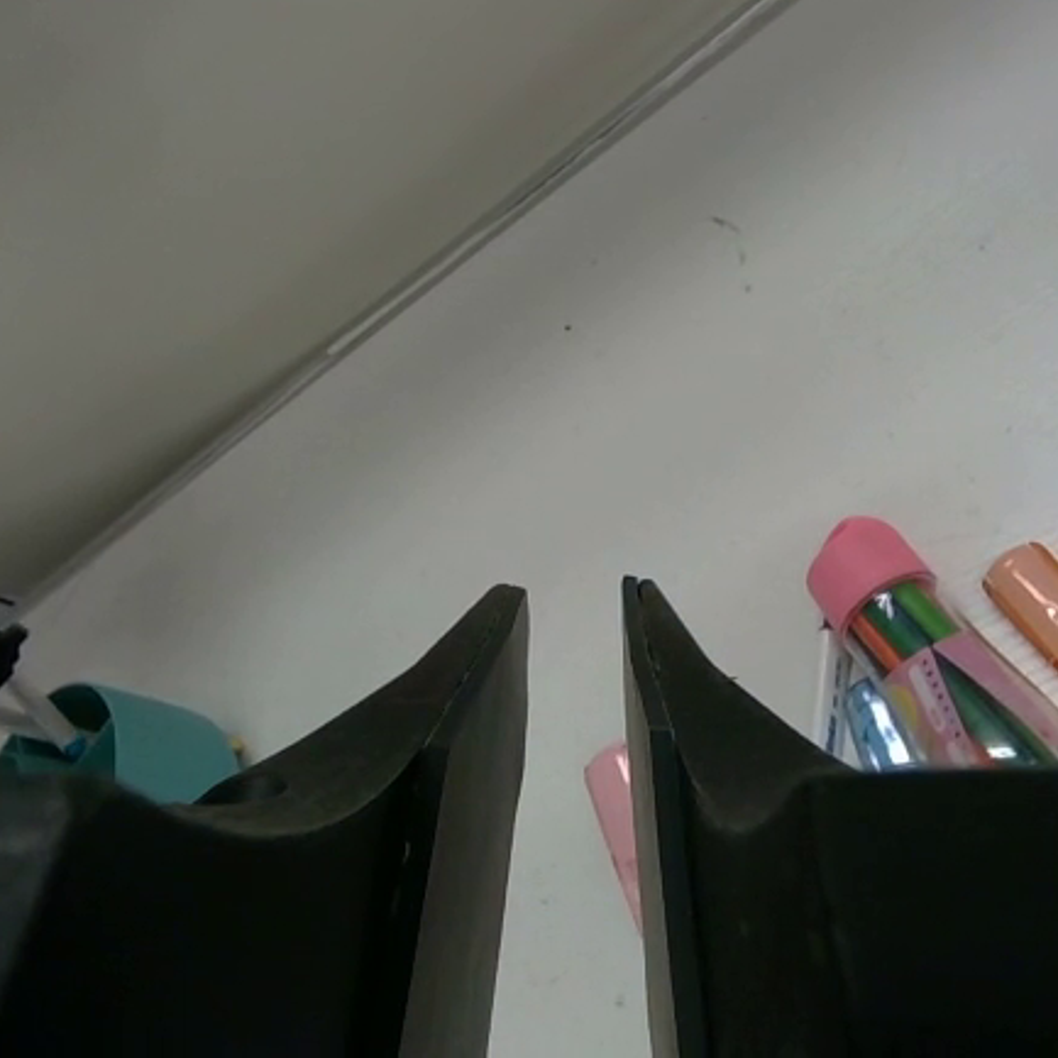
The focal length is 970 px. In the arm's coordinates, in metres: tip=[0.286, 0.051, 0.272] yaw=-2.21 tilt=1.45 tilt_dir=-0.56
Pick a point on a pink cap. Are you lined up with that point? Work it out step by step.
Pink cap: at (866, 555)
Spot straight below the gripper: (1025, 849)
Error right in the picture ~ -0.023 m
Error up in the picture ~ 0.100 m
Picture right, in the arm's axes = (cos(yaw), sin(yaw)) = (cos(-2.21), sin(-2.21)) = (-0.597, -0.803)
Picture up, in the arm's axes = (-sin(yaw), cos(yaw)) = (0.803, -0.597)
Move = error right * picture right + error up * picture up = -0.023 * (-0.597, -0.803) + 0.100 * (0.803, -0.597) = (0.094, -0.041) m
Target = tip + move = (0.286, 0.051) + (0.094, -0.041) = (0.380, 0.010) m
Distance to move = sqrt(0.094**2 + (-0.041)**2) = 0.103 m
Lined up (within 0.02 m)? 0.103 >= 0.02, so no
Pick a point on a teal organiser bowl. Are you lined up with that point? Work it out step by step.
Teal organiser bowl: at (150, 746)
Spot straight below the gripper: (1025, 849)
Error right in the picture ~ -0.399 m
Error up in the picture ~ 0.084 m
Picture right, in the arm's axes = (cos(yaw), sin(yaw)) = (cos(-2.21), sin(-2.21)) = (-0.597, -0.803)
Picture up, in the arm's axes = (-sin(yaw), cos(yaw)) = (0.803, -0.597)
Move = error right * picture right + error up * picture up = -0.399 * (-0.597, -0.803) + 0.084 * (0.803, -0.597) = (0.306, 0.270) m
Target = tip + move = (0.286, 0.051) + (0.306, 0.270) = (0.592, 0.321) m
Distance to move = sqrt(0.306**2 + 0.270**2) = 0.408 m
Lined up (within 0.02 m)? 0.408 >= 0.02, so no
